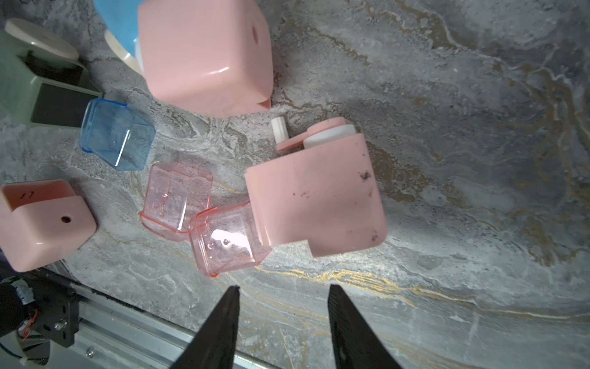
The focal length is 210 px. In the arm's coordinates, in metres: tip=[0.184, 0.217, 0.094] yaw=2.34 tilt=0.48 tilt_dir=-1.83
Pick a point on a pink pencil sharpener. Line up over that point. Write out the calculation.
Pink pencil sharpener: pixel (315, 197)
Going straight down, the gripper lands at: (313, 237)
Gap right in the image ≈ 0.009 m
Gap up in the image ≈ 0.040 m
Image right, in the arm's axes = (cos(yaw), sin(yaw)) = (cos(2.34), sin(2.34)) = (-0.696, 0.718)
Image up, in the arm's axes = (-sin(yaw), cos(yaw)) = (-0.718, -0.696)
Move = gap right × image right + gap up × image up = 0.009 × (-0.696, 0.718) + 0.040 × (-0.718, -0.696) = (-0.035, -0.021) m
Target = tip + move = (0.184, 0.217) + (-0.035, -0.021) = (0.149, 0.196) m
Length of the move = √((-0.035)² + (-0.021)²) = 0.041 m
Lined up before moving (within 0.02 m)? 0.041 ≥ 0.02, so no
